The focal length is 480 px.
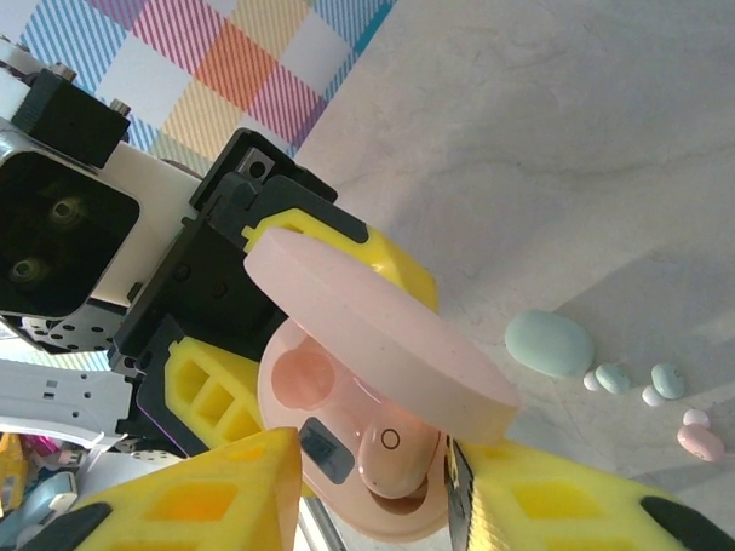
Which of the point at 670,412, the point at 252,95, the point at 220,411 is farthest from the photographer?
the point at 252,95

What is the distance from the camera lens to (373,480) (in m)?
0.10

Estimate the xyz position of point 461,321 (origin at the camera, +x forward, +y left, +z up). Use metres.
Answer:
(0.407, -0.081, -0.039)

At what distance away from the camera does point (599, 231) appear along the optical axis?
0.35m

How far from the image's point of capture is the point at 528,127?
433 millimetres

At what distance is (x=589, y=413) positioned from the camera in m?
0.32

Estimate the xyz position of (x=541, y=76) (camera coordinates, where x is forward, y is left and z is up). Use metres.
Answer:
(0.444, -0.164, 0.187)

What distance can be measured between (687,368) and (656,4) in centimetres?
30.2

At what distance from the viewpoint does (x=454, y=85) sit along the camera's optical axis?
0.52m

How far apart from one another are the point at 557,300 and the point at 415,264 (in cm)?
25.8

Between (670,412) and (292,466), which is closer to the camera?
(292,466)

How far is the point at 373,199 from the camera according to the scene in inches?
21.44

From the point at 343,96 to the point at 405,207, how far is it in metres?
0.26

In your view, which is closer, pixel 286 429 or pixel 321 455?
pixel 286 429

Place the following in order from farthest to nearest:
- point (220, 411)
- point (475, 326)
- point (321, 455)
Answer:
point (475, 326), point (220, 411), point (321, 455)

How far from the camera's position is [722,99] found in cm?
32.9

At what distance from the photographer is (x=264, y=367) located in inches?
4.69

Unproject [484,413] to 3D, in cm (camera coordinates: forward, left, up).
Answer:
(7.2, -1.8, -2.1)

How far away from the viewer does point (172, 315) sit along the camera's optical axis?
0.15m

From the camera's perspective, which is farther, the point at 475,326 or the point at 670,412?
the point at 475,326

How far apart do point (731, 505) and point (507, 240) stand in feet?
0.75

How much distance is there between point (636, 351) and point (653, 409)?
0.122 feet

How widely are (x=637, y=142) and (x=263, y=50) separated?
1.692 ft
